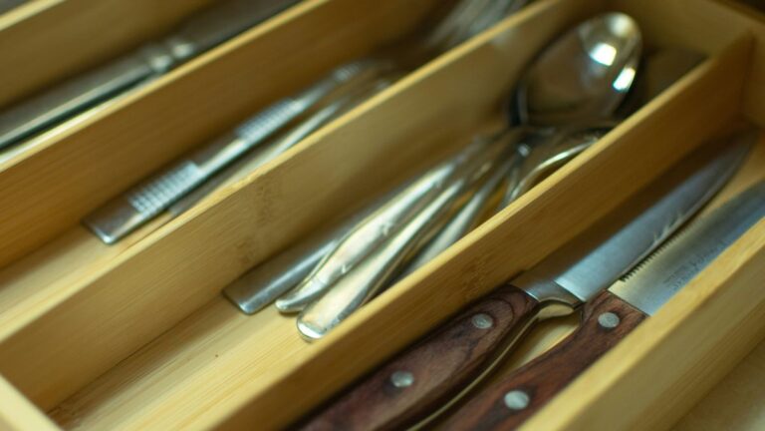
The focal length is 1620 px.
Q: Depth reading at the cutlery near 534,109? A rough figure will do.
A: 58 centimeters
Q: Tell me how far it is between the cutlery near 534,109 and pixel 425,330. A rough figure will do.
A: 12 centimeters
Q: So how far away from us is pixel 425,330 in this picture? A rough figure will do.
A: 48 centimeters
